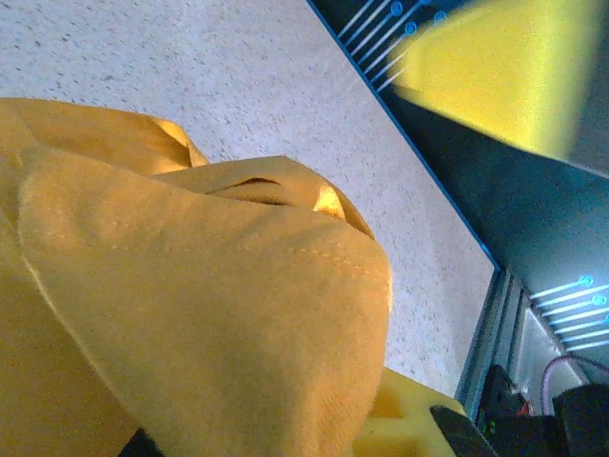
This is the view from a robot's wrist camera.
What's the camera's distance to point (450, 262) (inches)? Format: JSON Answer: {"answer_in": 20}
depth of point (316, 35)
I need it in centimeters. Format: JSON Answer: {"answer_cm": 54}
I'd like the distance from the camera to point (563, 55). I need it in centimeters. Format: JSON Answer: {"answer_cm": 7}
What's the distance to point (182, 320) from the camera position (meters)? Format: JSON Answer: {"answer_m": 0.08}
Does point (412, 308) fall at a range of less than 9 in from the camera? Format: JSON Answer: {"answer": false}
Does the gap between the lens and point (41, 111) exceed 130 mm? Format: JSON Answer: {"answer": true}
